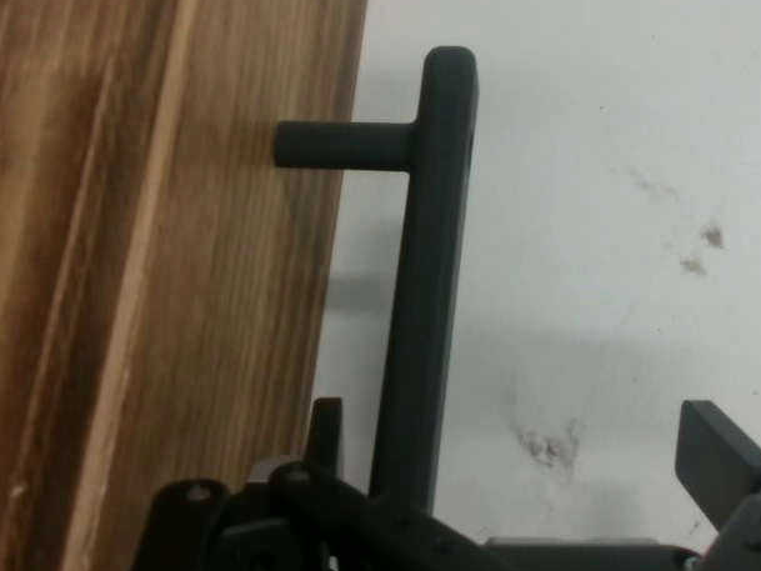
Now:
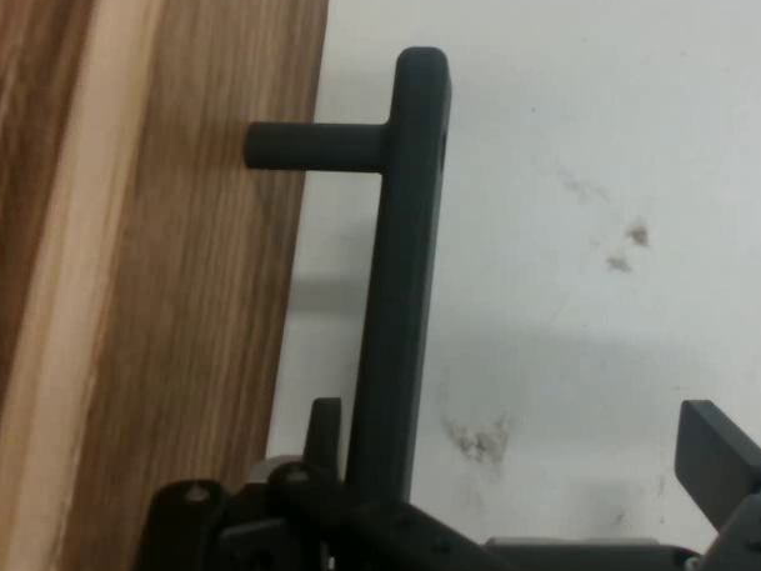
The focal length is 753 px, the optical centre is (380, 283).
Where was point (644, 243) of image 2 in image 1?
[719, 244]
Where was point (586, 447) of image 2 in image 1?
[661, 454]
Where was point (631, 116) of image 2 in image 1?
[703, 116]
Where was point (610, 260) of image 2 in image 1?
[683, 262]
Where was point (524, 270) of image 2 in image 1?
[593, 272]
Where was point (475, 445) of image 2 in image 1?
[545, 450]
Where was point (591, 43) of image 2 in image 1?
[661, 41]
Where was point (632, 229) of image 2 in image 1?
[707, 230]
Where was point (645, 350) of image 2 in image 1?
[721, 355]
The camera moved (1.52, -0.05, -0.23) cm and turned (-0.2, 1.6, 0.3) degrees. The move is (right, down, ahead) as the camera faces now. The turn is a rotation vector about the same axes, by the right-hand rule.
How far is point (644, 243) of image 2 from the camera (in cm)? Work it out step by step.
Same point in image 1: (719, 244)
Lens distortion: small
Corrected for the turn = (719, 244) rotated by (0.2, -1.6, -0.3) degrees = (694, 240)
Disparity in x = 694 − 644 = 50 px
Pixels from centre = 694 − 380 = 314 px
Depth = (focal length × move right − pixels from centre × move ahead) / disparity = (753 × 1.52 − 314 × (-0.23)) / 50 = (1144.56 − (-72.22)) / 50 = 1216.78 / 50 = 24.3 cm
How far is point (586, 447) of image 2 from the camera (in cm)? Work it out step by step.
Same point in image 1: (661, 454)
Lens distortion: small
Corrected for the turn = (661, 454) rotated by (0.2, -1.6, -0.3) degrees = (638, 448)
Disparity in x = 638 − 586 = 52 px
Pixels from centre = 638 − 380 = 258 px
Depth = (focal length × move right − pixels from centre × move ahead) / disparity = (753 × 1.52 − 258 × (-0.23)) / 52 = (1144.56 − (-59.34)) / 52 = 1203.9 / 52 = 23.2 cm
